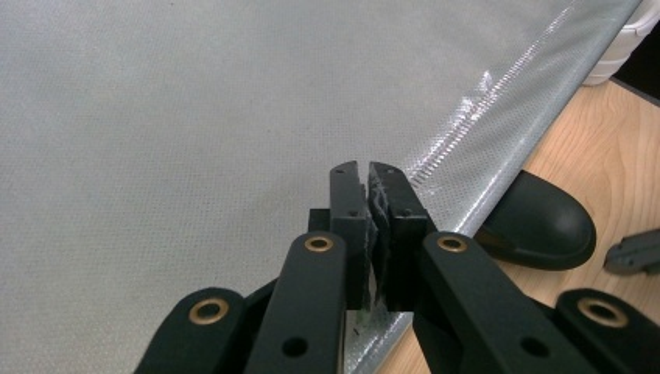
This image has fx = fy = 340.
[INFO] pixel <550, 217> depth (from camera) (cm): 29.0
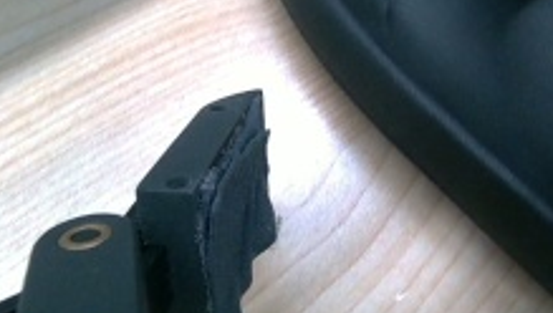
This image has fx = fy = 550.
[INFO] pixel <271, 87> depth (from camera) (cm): 14.7
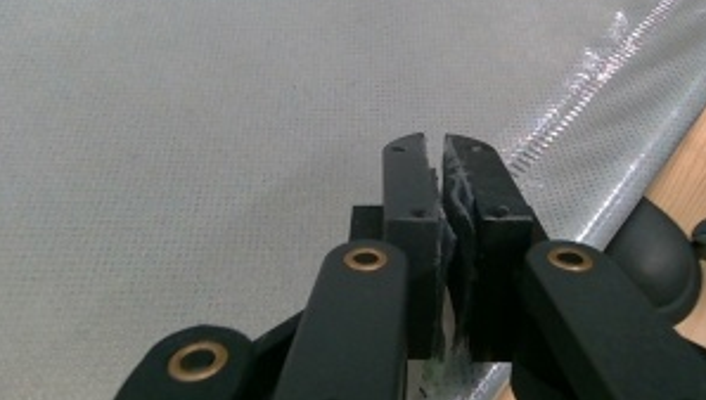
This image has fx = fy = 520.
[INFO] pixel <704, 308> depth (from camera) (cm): 30.7
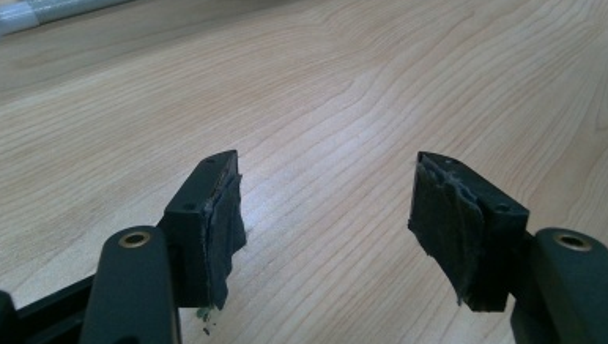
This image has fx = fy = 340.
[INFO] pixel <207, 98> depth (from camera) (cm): 17.5
